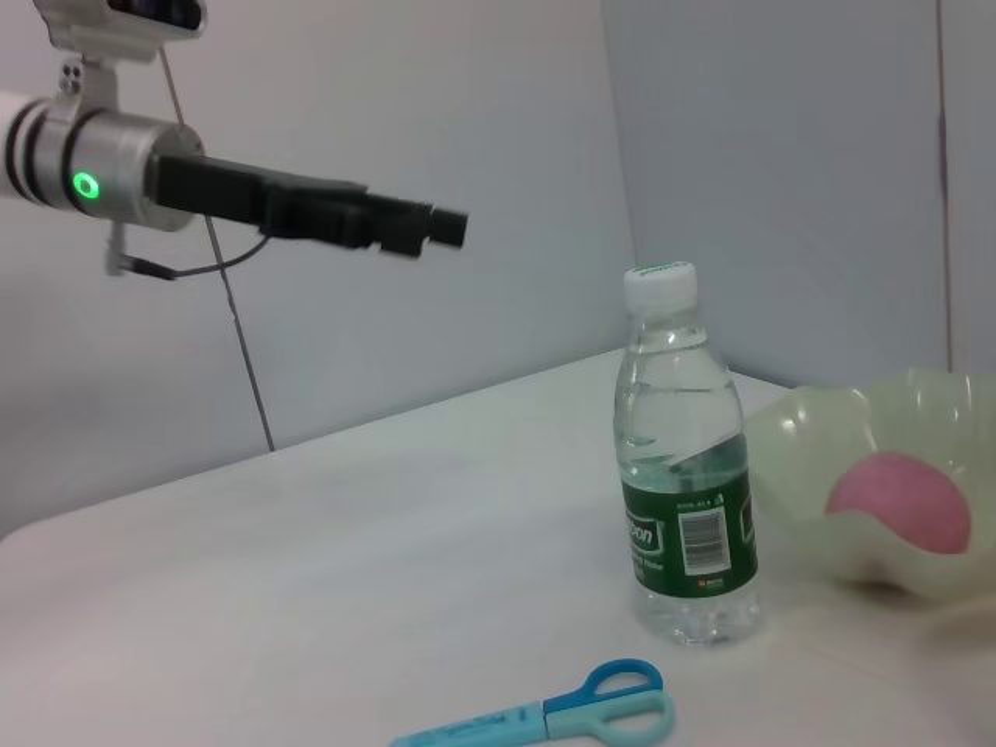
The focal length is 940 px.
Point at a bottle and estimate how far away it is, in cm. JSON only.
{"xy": [685, 469], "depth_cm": 42.3}
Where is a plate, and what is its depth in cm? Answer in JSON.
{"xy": [810, 452], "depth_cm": 56.7}
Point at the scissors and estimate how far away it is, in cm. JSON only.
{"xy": [545, 721], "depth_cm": 40.4}
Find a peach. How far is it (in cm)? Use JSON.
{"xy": [901, 501], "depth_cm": 44.5}
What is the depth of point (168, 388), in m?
0.807
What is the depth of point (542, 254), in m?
0.917
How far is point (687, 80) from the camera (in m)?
0.786
